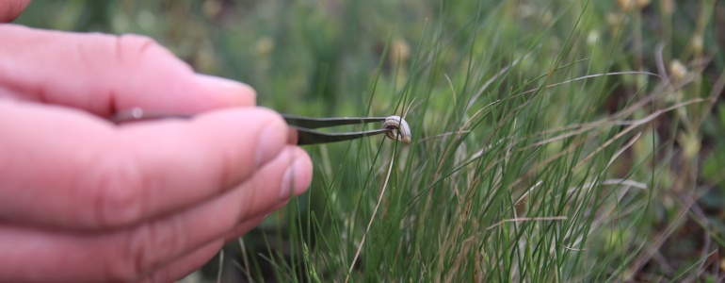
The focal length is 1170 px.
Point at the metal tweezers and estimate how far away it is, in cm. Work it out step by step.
Location: (293, 123)
Edges: (114, 115), (387, 130)
Span in pixels = √((387 − 114)² + (130 − 115)²) = 273 px
True span ≈ 5.7 cm
Distance from the camera = focal length × true span / span in pixels = 1170 × 5.7 / 273 = 24.4 cm
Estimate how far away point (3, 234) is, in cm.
21.4
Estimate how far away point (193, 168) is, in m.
0.20
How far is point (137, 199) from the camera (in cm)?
20.2
